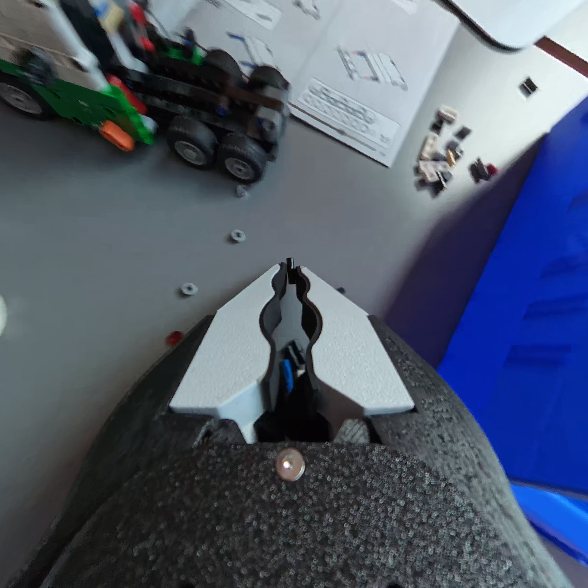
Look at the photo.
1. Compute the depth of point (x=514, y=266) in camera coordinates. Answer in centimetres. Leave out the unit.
15.0
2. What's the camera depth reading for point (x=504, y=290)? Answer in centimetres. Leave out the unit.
14.6
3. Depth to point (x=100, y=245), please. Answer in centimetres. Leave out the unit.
15.6
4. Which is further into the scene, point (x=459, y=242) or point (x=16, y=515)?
point (x=459, y=242)
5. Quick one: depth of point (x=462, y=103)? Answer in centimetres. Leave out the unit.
20.9
